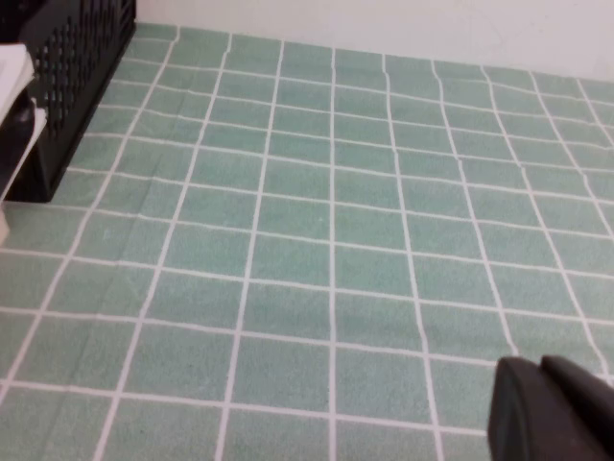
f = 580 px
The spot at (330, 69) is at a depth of 514 millimeters.
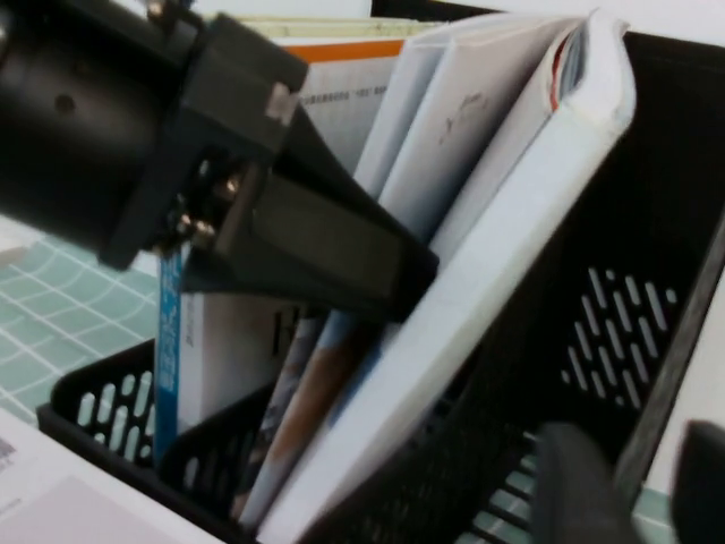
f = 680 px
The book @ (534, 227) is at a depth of 202 millimeters.
